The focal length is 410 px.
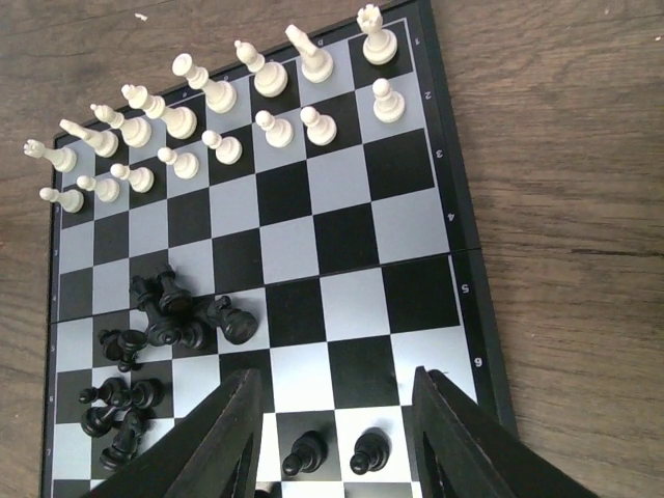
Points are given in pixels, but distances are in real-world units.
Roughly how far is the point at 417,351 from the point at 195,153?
0.172 meters

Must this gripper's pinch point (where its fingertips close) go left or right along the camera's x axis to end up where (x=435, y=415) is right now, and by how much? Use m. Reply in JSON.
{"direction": "right", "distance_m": 0.020}

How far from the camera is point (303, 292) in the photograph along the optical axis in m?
0.205

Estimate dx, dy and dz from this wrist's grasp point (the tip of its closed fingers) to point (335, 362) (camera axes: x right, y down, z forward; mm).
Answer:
(1, 20, 98)

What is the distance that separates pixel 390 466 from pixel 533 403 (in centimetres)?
6.8

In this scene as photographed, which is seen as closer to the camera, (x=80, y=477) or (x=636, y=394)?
(x=636, y=394)

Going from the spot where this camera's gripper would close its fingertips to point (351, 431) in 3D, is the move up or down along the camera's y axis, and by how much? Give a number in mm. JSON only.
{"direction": "down", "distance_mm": 49}

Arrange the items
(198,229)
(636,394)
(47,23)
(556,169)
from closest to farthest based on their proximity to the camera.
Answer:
(636,394)
(556,169)
(198,229)
(47,23)

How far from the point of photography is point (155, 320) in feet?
0.709

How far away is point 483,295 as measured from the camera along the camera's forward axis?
0.577 ft

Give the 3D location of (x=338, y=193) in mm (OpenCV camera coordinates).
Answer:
(4, -28, 207)

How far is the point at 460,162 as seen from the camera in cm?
19.1

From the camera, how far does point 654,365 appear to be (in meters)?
0.162

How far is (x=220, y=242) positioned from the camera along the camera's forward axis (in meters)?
0.228

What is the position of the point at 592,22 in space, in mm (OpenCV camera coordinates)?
(127, -109, 193)

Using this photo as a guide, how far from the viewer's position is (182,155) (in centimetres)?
23.7

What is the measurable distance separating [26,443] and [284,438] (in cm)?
21.3

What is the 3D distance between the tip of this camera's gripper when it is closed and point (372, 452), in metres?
0.093

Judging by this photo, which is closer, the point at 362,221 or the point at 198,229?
the point at 362,221

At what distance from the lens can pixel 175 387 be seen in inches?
8.79

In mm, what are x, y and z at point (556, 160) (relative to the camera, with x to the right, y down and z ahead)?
(106, -42, 188)

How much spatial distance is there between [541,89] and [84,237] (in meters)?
0.287

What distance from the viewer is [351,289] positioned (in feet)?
0.645

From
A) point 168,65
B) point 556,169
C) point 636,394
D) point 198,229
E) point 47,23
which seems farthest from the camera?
point 47,23

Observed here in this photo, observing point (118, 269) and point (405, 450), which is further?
point (118, 269)

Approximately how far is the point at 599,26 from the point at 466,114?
2.80 inches

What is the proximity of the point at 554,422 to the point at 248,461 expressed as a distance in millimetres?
143
